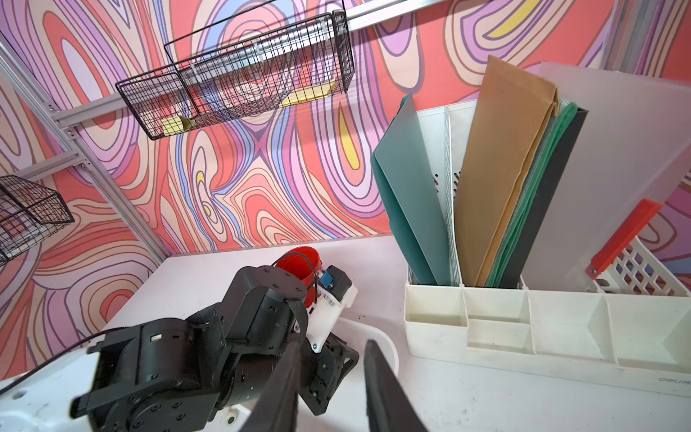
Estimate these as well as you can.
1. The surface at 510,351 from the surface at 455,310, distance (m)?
Close to 0.085 m.
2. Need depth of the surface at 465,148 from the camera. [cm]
Estimated at 49.6 cm.
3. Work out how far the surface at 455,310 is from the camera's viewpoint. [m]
That's 0.400 m.
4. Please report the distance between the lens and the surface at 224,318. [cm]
I'd estimate 22.6 cm.
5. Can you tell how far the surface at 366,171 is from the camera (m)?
Its depth is about 0.598 m.
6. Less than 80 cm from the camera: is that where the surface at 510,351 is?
yes
